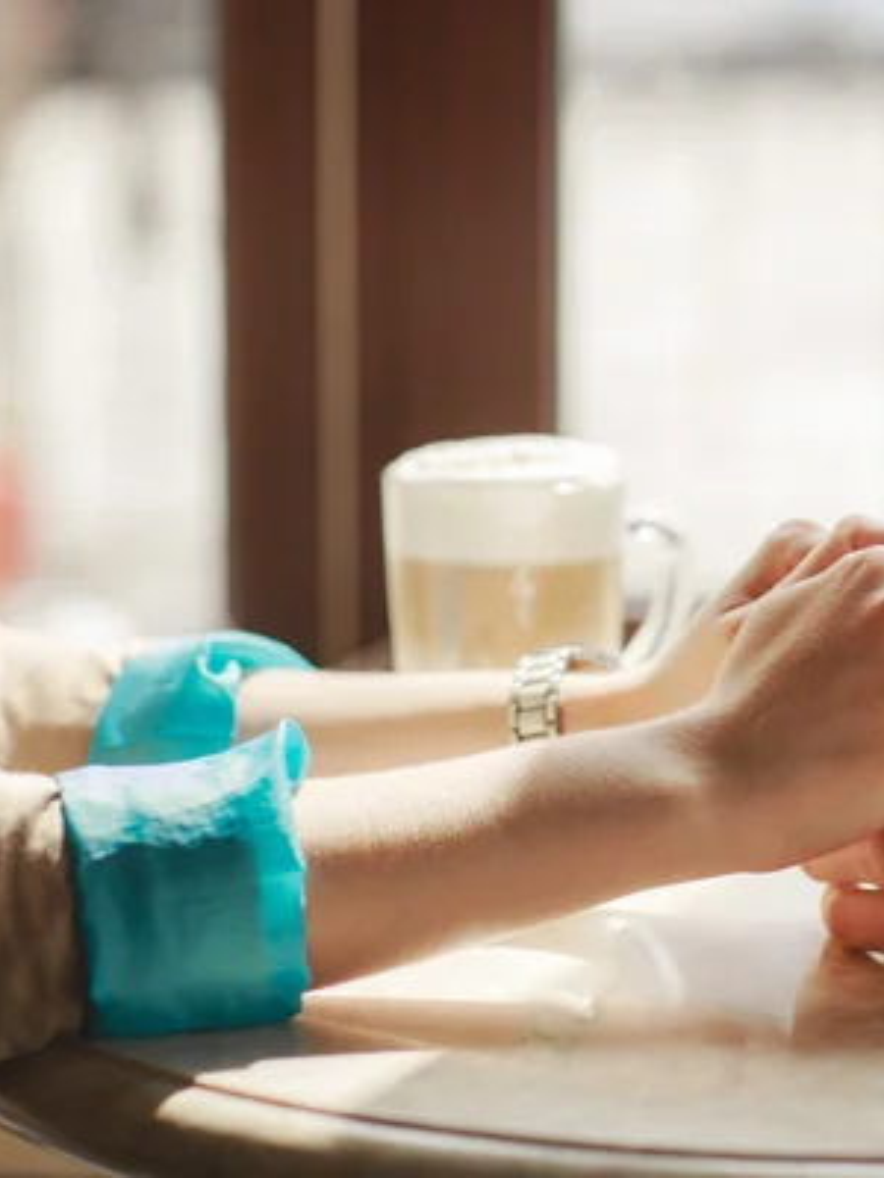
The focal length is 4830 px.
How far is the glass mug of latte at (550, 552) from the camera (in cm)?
175.5
